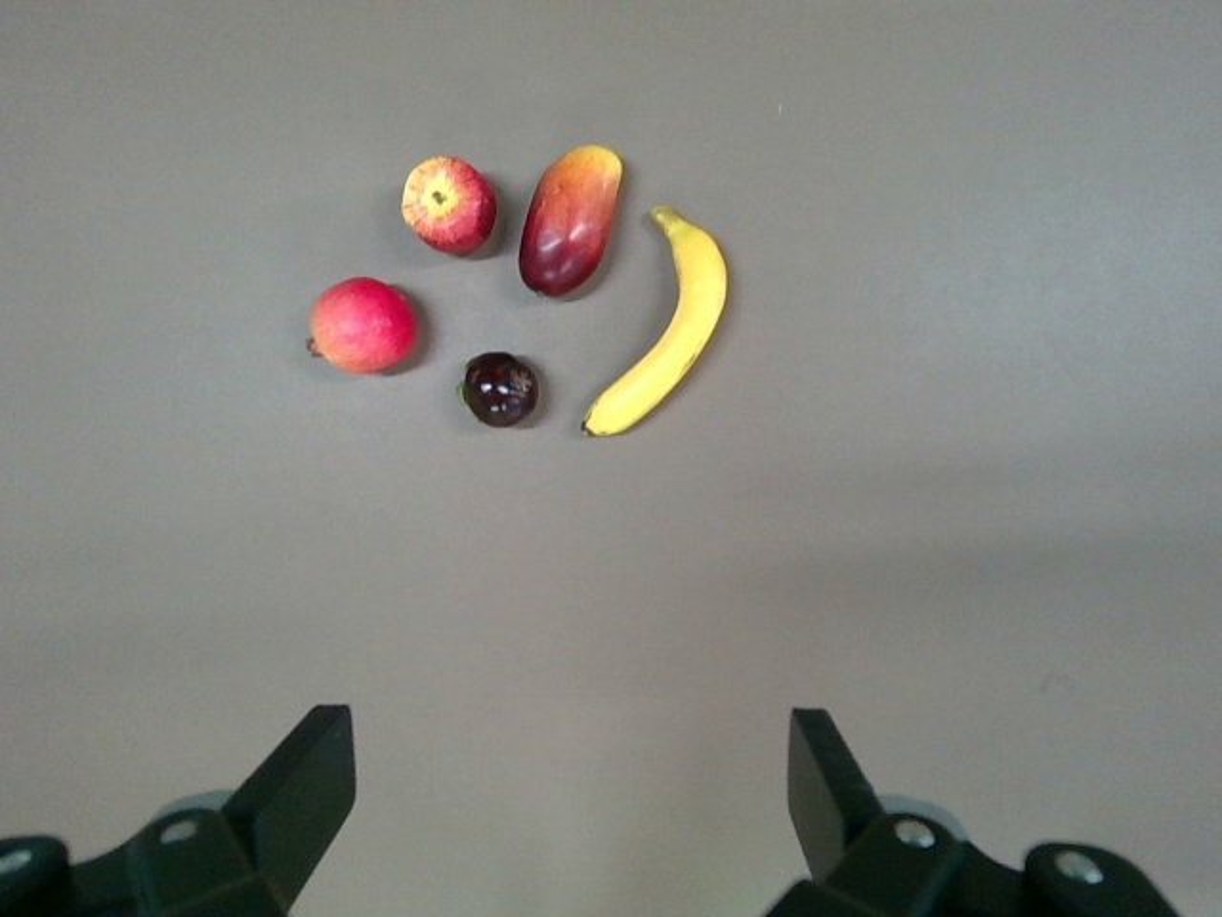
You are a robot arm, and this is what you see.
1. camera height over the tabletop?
24.5 in
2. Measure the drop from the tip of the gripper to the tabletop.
18.4 in
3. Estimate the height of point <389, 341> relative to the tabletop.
2.0 in
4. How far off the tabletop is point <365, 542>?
0.0 in
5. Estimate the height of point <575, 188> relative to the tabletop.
2.0 in
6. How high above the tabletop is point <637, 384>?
1.3 in
